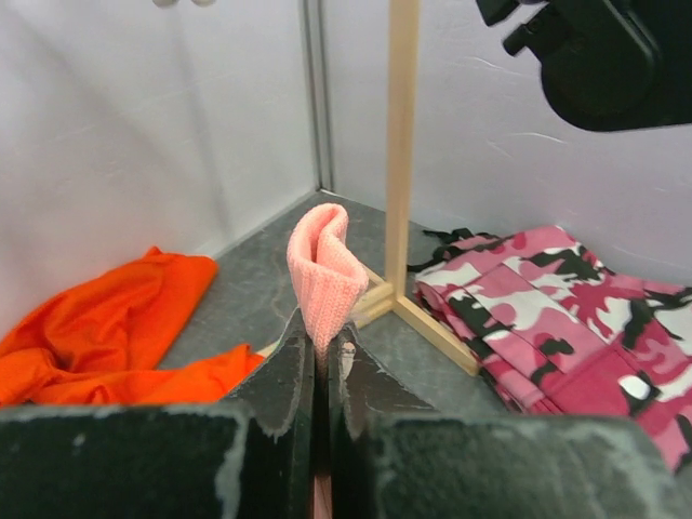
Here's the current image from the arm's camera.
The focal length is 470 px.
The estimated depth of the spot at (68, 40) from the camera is 18 in.
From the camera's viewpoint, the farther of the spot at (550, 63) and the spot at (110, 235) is the spot at (110, 235).
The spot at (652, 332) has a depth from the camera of 20 in.
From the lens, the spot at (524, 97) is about 23 in away.
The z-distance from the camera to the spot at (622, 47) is 7 in.
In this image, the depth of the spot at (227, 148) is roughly 27 in.
